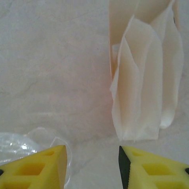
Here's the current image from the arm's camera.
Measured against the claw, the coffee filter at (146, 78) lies right.
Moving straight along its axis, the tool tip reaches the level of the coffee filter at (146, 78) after 1.8 inches.
